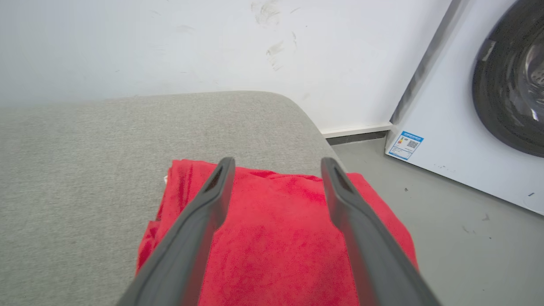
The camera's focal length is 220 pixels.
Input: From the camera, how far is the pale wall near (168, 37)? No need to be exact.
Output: 464mm
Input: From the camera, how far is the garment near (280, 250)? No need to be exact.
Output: 156mm
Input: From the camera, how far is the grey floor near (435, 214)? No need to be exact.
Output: 725mm
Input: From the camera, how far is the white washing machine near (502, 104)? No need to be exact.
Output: 561mm
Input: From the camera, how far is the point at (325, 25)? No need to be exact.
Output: 537mm
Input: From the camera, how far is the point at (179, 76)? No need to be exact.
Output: 524mm
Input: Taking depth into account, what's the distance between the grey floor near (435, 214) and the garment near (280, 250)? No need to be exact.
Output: 811mm
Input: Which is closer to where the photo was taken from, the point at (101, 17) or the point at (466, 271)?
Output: the point at (101, 17)
